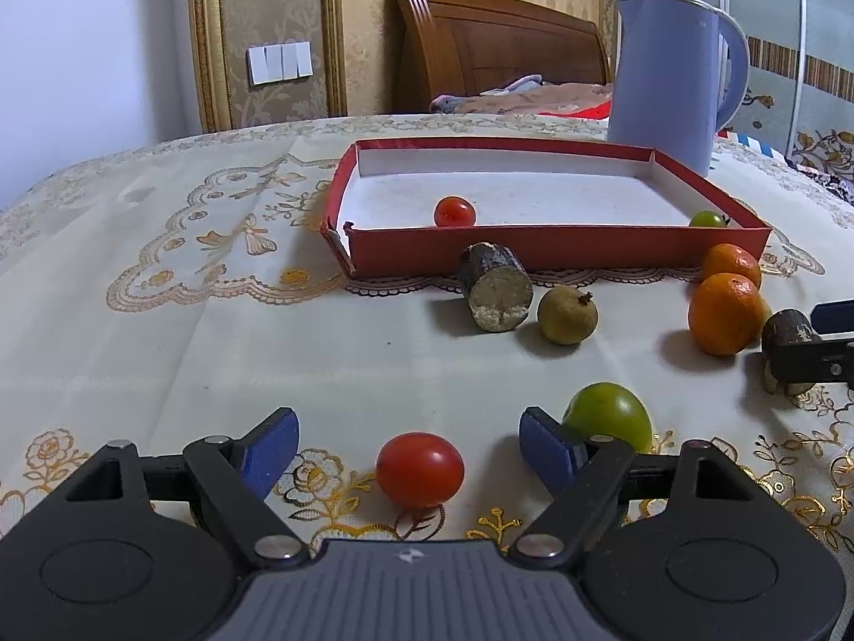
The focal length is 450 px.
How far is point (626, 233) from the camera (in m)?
0.247
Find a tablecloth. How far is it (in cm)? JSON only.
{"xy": [175, 341], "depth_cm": 21.3}
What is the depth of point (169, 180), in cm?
44.8
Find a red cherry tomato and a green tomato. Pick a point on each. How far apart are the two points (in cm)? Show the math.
Red cherry tomato: at (420, 471), depth ≈ 12.9 cm
Green tomato: at (607, 417), depth ≈ 13.6 cm
Offset in the image plane ≈ 6.4 cm
Depth offset = 13.6 - 12.9 = 0.7 cm
Straight-line distance = sqrt(offset in the image plane^2 + depth offset^2) = sqrt(6.4^2 + 0.7^2) = 6.4 cm
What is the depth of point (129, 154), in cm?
60.8
